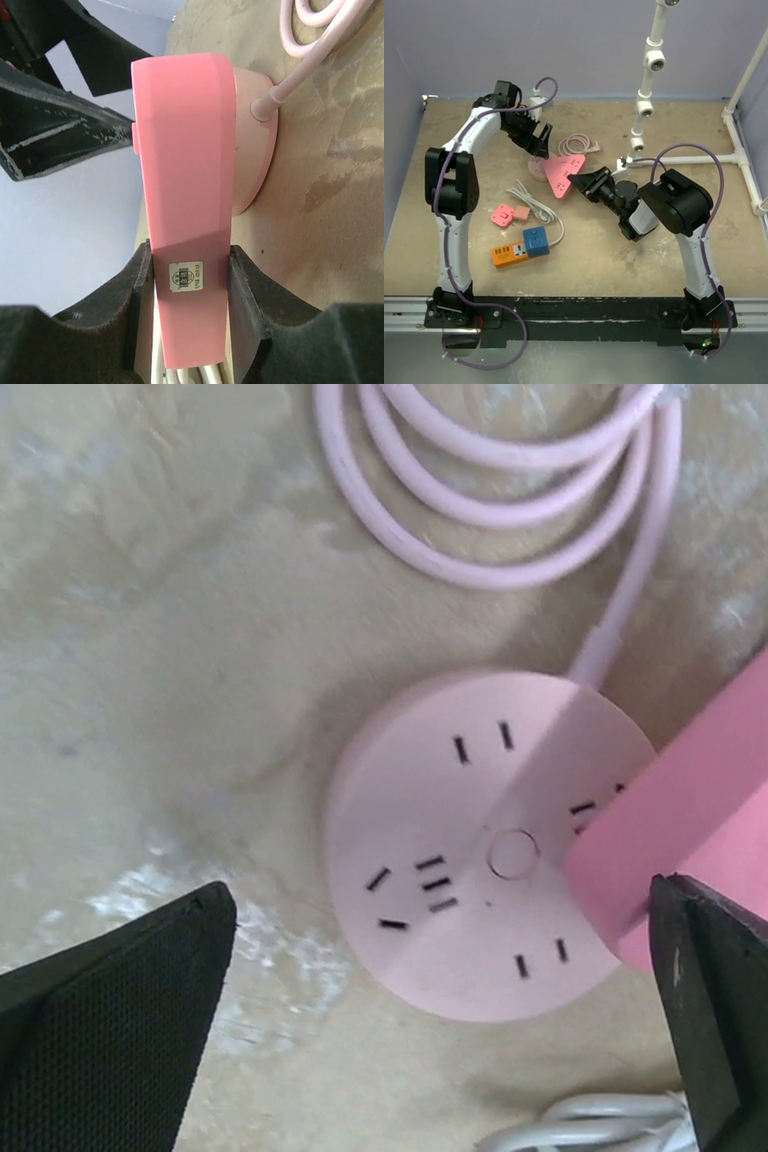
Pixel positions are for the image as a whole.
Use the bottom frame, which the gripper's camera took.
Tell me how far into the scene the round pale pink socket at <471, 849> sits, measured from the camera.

The depth is 18.2 cm.

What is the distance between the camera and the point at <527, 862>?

That's 18.5 cm.

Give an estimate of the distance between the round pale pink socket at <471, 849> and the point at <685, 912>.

~6.6 cm

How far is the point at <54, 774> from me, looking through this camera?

The depth is 19.5 cm.

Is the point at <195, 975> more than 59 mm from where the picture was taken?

Yep

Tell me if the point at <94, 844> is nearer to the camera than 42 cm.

Yep

